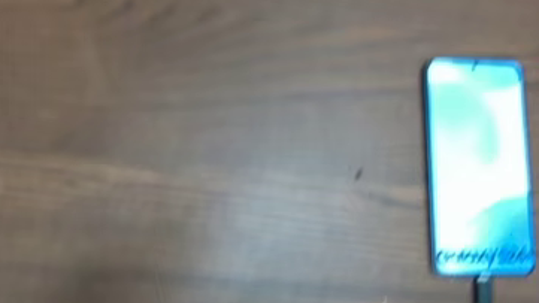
[INFO] the phone longest dimension (inches): 6.3
[INFO] breadth of the phone (inches): 3.0
